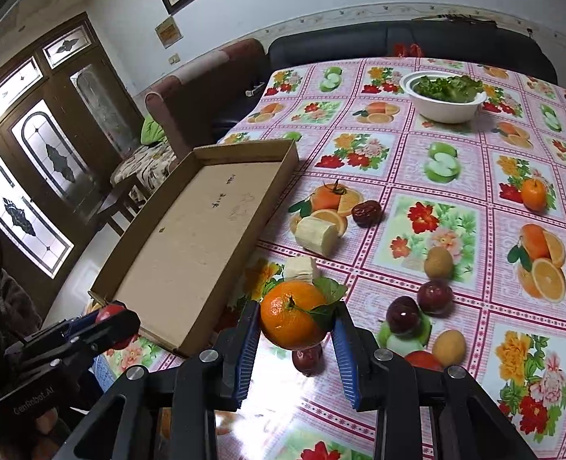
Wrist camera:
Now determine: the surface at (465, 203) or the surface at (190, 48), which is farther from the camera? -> The surface at (190, 48).
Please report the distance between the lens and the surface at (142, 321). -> 0.8 ft.
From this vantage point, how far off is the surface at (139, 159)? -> 6.8 ft.
